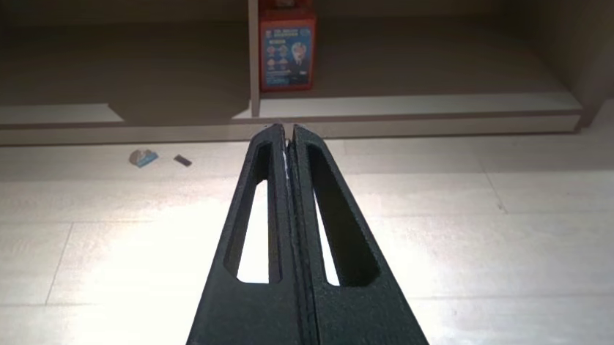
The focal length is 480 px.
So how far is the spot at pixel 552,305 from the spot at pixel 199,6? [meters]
1.18
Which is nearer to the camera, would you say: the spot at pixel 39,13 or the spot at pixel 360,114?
spot at pixel 360,114
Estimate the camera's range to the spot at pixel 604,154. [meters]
1.22
